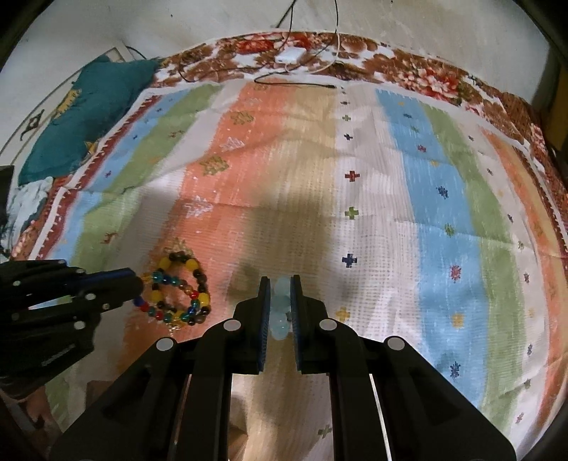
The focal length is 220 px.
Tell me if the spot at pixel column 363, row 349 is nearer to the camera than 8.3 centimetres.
yes
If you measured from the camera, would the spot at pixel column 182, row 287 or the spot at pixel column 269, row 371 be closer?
the spot at pixel column 269, row 371
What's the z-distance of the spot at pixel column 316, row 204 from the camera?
25.7 centimetres
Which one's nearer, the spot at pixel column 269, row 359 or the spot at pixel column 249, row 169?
the spot at pixel column 269, row 359
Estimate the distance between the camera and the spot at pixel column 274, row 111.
36.5 centimetres
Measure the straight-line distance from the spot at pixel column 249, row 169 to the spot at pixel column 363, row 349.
26.9 centimetres
